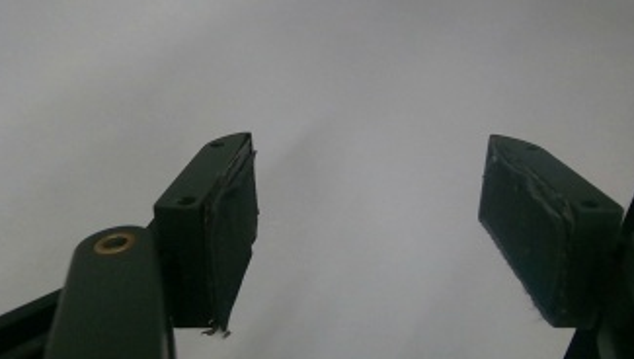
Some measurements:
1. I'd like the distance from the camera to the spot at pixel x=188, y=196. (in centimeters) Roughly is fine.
8
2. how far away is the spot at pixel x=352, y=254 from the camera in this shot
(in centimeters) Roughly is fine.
19
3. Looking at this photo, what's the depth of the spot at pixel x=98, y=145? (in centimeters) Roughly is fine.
19
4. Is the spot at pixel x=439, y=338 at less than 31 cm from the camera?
Yep.
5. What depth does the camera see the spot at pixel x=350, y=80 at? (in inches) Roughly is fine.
9
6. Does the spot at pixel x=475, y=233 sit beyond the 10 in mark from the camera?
Nope.
